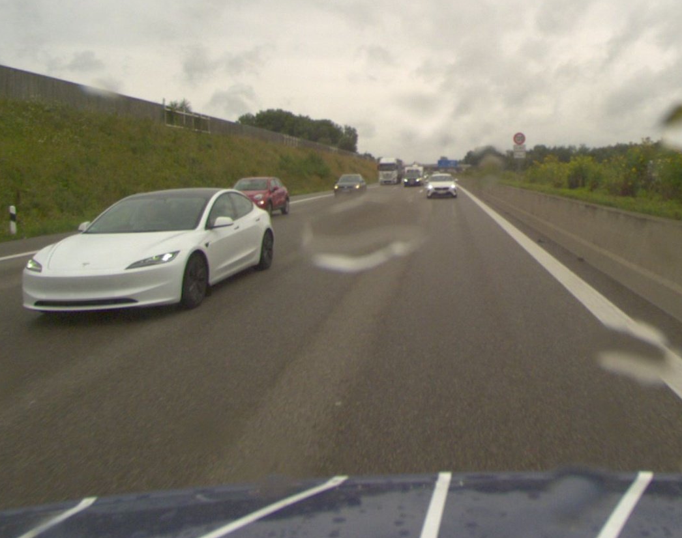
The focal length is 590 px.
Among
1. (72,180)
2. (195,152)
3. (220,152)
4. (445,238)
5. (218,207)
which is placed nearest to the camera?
(218,207)

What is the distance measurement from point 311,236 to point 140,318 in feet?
32.3

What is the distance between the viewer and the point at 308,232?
17.9 metres

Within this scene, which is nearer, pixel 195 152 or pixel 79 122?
pixel 79 122

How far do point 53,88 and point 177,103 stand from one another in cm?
2281

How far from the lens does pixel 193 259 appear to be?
7574 millimetres

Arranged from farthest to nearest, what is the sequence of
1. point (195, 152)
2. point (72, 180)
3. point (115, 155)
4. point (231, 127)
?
point (231, 127) > point (195, 152) > point (115, 155) > point (72, 180)

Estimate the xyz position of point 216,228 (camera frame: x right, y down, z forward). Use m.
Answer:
(-1.70, -0.64, 9.05)

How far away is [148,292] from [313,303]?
2.02 meters

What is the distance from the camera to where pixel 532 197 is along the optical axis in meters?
15.9

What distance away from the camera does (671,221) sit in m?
7.45

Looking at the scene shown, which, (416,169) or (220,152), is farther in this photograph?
(416,169)

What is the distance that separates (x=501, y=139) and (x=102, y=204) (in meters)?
22.2

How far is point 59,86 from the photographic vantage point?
41.5 m

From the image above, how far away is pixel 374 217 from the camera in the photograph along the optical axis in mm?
22063

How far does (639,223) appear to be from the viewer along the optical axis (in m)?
7.34

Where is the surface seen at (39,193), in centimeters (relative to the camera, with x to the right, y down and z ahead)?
(-1234, -339, 2762)

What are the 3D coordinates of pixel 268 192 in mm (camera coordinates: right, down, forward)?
(-2520, -2984, 23285)

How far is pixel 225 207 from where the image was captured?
30.6 ft

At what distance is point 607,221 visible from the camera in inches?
324

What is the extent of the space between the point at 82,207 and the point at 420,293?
24.2 m

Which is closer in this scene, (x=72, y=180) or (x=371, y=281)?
(x=371, y=281)

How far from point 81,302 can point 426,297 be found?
394cm
